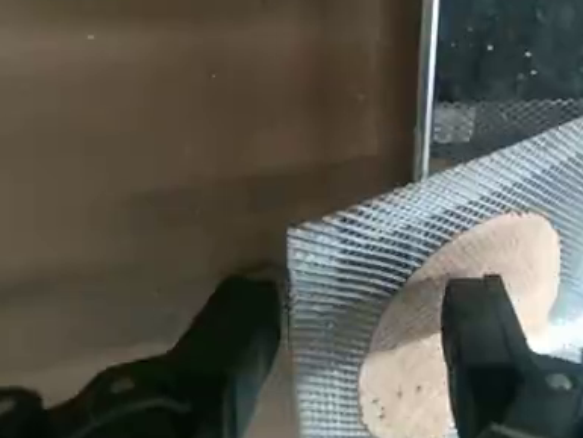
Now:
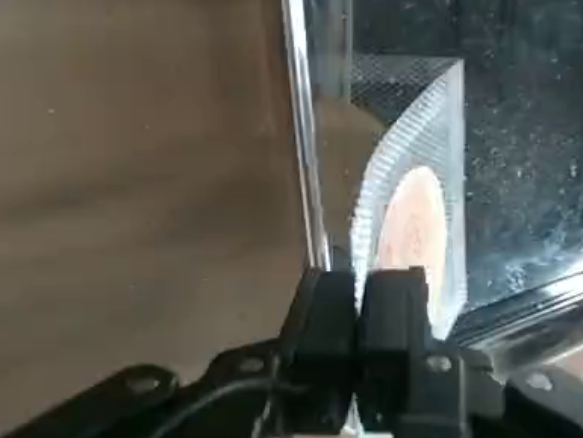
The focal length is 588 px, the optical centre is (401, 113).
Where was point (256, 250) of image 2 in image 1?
hidden
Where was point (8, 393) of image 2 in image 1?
out of view
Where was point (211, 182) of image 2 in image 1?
[291, 167]
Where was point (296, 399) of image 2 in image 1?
on the gripper
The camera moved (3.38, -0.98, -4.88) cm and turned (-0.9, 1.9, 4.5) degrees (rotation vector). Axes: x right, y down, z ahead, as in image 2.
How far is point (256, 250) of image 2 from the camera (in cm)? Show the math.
In image 1: hidden, so can't triangulate
Depth by eye: about 22.8 cm
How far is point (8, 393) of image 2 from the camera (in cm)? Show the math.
In image 1: out of view, so can't triangulate
Depth by eye: about 20.6 cm
